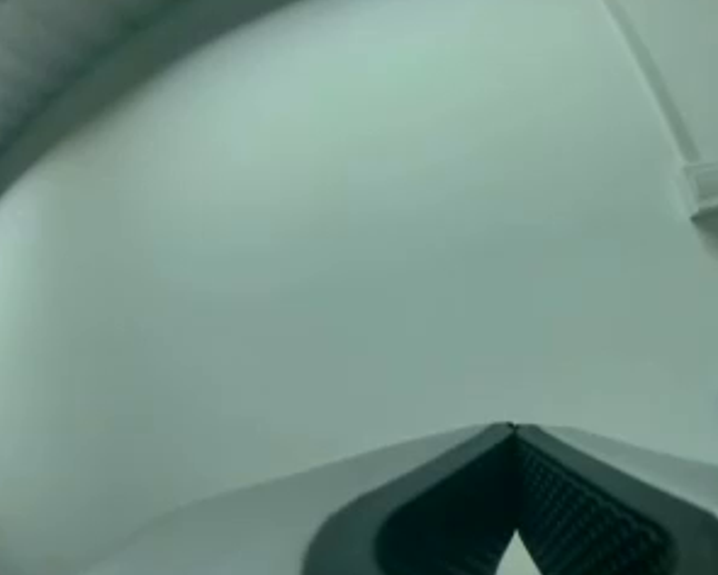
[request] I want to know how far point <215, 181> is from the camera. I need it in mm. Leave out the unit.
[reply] 874
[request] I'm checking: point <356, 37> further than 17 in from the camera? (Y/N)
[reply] Y
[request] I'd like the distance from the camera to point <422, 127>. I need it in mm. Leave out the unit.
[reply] 658
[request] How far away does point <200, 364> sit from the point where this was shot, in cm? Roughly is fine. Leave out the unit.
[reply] 80
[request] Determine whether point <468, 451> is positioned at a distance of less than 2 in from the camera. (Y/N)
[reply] N
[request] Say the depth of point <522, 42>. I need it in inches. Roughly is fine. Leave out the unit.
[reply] 23
